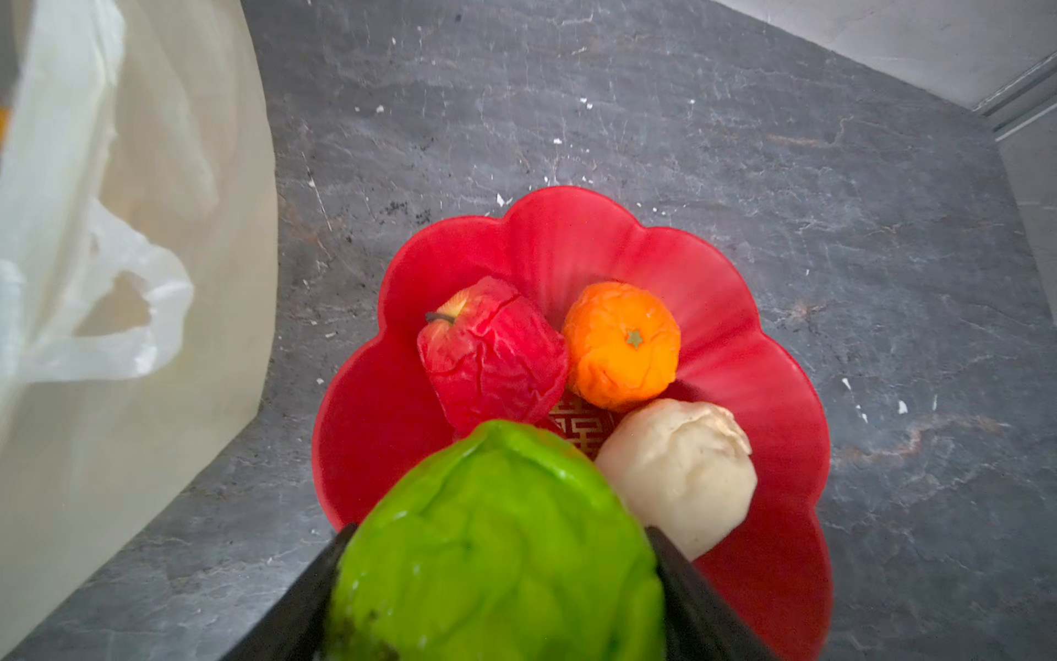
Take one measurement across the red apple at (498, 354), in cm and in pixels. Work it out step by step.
Real size: about 6.3 cm
Edge pixels: (432, 384), (555, 330)
Size in the image = sqrt((555 - 432)^2 + (384 - 330)^2) = 134 px
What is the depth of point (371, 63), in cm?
29.2
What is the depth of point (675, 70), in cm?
35.9
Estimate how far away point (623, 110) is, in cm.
32.7
